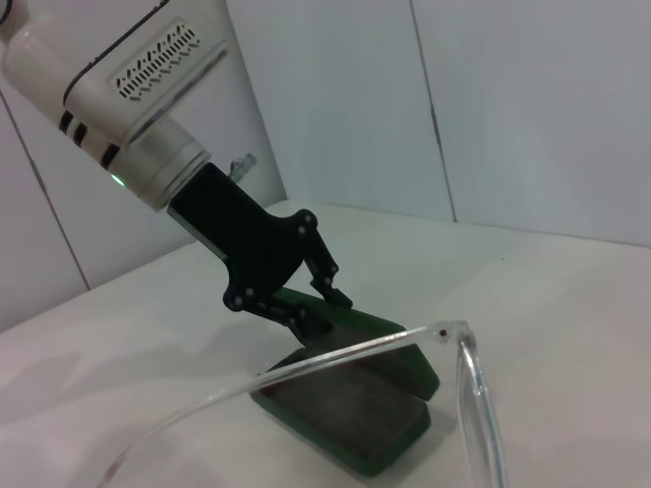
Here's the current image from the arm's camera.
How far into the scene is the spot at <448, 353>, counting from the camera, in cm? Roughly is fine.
approximately 58 centimeters
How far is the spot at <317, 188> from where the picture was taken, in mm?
approximately 1091 millimeters
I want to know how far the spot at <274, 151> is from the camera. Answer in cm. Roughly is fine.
approximately 115 centimeters
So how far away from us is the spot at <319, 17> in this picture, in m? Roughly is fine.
approximately 0.85 meters
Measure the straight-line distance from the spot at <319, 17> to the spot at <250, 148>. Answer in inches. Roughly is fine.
approximately 14 inches
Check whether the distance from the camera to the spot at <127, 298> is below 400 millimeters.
nope
